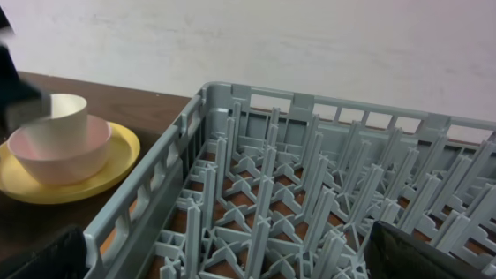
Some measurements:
What is the projected distance from the fingertips to the pink bowl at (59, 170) along the approach direction? 0.211 m
For alignment with the pink bowl, is a left correction of the hand required? yes
